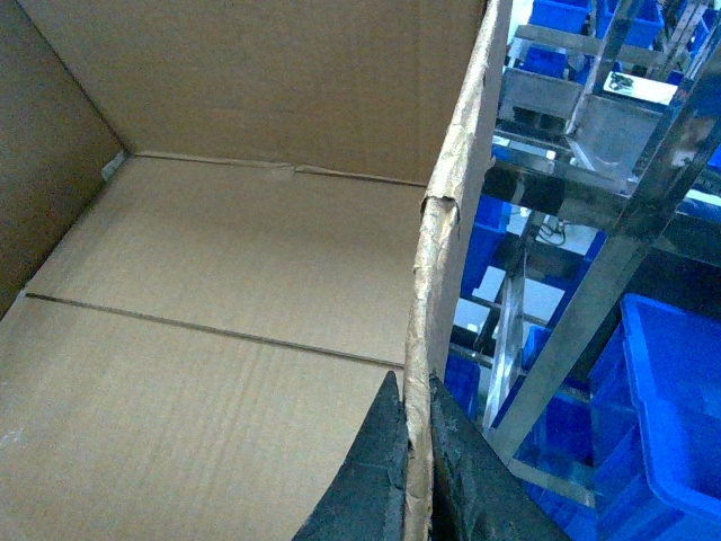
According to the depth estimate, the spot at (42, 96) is 12 inches from the camera.
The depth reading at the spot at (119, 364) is 11 inches.
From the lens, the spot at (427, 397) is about 3 inches away.
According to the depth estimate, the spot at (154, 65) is 12 inches from the camera.
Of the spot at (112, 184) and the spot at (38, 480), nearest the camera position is the spot at (38, 480).
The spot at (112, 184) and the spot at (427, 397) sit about 15 inches from each other.
